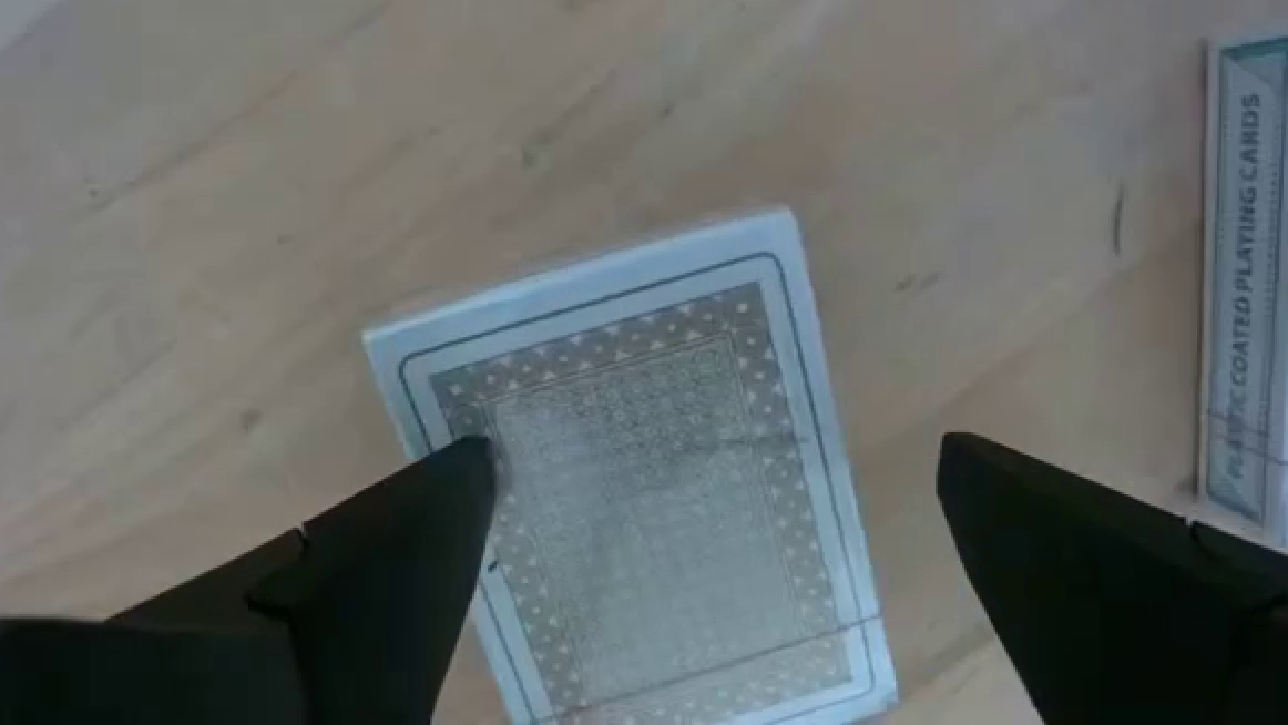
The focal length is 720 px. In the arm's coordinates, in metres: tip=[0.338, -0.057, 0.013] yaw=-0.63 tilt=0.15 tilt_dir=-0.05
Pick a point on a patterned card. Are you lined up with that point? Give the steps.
Patterned card: pixel (679, 610)
Going straight down, the gripper lands at: (709, 457)
Error right in the image ≈ -0.005 m
Error up in the image ≈ -0.027 m
Image right, in the arm's axes = (cos(yaw), sin(yaw)) = (cos(-0.63), sin(-0.63)) = (0.808, -0.589)
Image up, in the arm's axes = (-sin(yaw), cos(yaw)) = (0.589, 0.808)
Move = error right · image right + error up · image up = -0.005 · (0.808, -0.589) + (-0.027) · (0.589, 0.808) = (-0.020, -0.019) m
Target = tip + move = (0.338, -0.057) + (-0.020, -0.019) = (0.318, -0.076) m
Distance to move = √((-0.020)² + (-0.019)²) = 0.028 m
Lined up (within 0.02 m)? 0.028 ≥ 0.02, so no
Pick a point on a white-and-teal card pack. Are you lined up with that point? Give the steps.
White-and-teal card pack: pixel (1275, 125)
Going straight down, the gripper lands at: (709, 457)
Error right in the image ≈ 0.086 m
Error up in the image ≈ 0.049 m
Image right, in the arm's axes = (cos(yaw), sin(yaw)) = (cos(-0.63), sin(-0.63)) = (0.808, -0.589)
Image up, in the arm's axes = (-sin(yaw), cos(yaw)) = (0.589, 0.808)
Move = error right · image right + error up · image up = 0.086 · (0.808, -0.589) + 0.049 · (0.589, 0.808) = (0.098, -0.011) m
Target = tip + move = (0.338, -0.057) + (0.098, -0.011) = (0.436, -0.068) m
Distance to move = √(0.098² + (-0.011)²) = 0.099 m
Lined up (within 0.02 m)? 0.099 ≥ 0.02, so no
